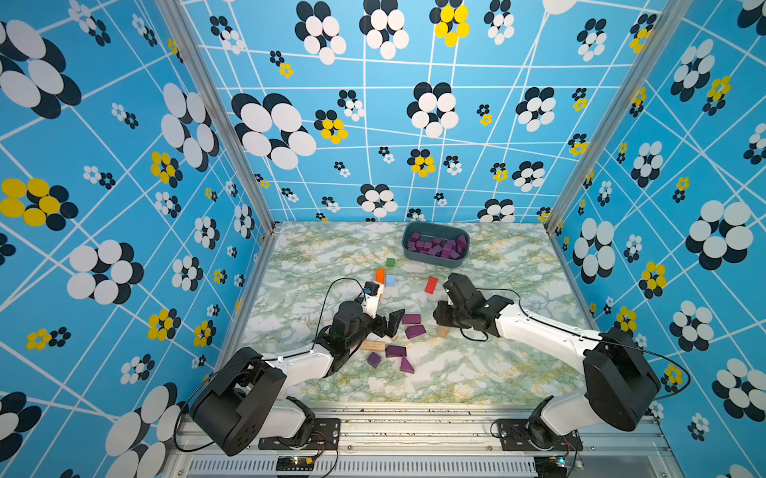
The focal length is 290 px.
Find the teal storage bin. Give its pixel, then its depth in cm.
(435, 244), 112.9 cm
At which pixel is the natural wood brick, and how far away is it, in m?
(372, 346), 0.892 m
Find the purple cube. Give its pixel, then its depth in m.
(374, 360), 0.863 m
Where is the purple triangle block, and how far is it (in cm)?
(406, 366), 84.5 cm
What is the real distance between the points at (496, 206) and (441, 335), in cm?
59.9
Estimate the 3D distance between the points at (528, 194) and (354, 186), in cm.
67.3
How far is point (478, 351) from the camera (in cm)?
89.4
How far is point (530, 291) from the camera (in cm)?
102.7
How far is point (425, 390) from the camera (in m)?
0.824
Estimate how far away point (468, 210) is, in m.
1.228
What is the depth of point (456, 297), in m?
0.699
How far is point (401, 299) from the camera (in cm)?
101.0
